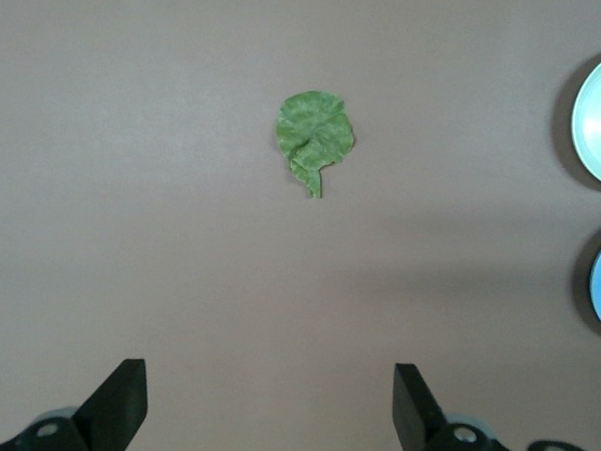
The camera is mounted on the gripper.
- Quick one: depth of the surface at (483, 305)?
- 611mm.
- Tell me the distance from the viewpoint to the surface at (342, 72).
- 576mm.
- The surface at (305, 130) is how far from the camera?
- 585mm.
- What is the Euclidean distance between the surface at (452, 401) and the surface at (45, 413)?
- 635mm.
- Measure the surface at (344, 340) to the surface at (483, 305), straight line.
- 209mm.
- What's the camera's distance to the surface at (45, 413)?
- 656mm.
